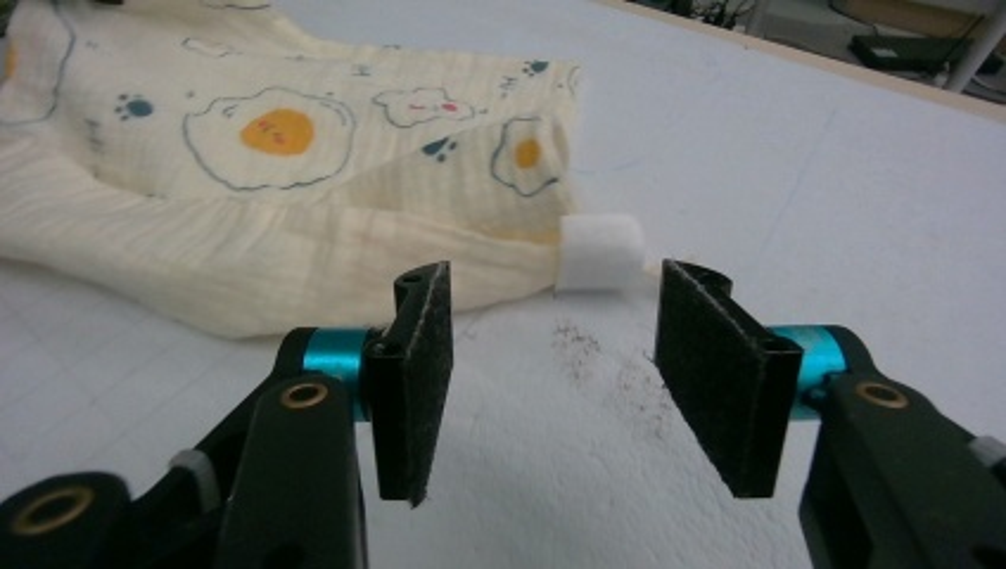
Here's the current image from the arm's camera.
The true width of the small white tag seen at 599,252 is 3.1cm.
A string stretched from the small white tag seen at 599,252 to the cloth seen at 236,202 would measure 14.1cm.
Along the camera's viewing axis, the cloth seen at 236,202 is 20.0cm out.
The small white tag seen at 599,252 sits 18.7cm from the camera.
